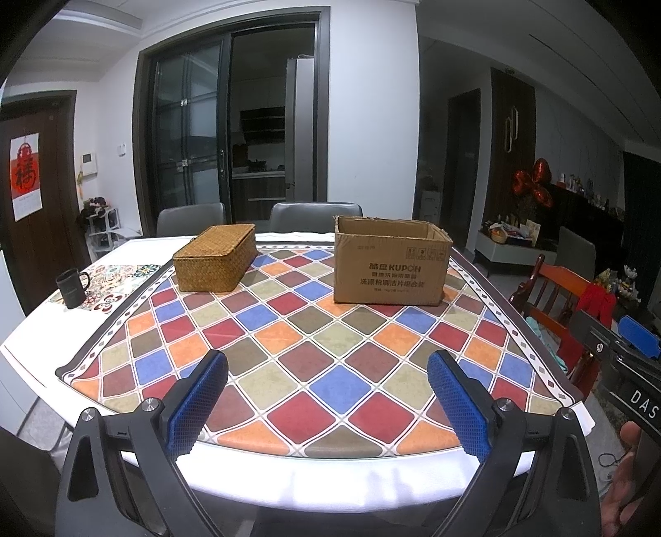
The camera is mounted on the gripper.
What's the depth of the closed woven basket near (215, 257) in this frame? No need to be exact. 512 mm
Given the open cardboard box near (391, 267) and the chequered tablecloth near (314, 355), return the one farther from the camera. the open cardboard box
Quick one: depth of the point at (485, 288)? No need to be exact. 578 mm
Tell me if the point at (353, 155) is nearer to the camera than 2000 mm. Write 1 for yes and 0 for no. 1
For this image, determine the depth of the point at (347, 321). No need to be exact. 469 mm
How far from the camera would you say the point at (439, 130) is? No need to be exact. 2998 mm
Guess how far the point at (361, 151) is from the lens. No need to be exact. 1435 mm
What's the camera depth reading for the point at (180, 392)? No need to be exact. 74 mm
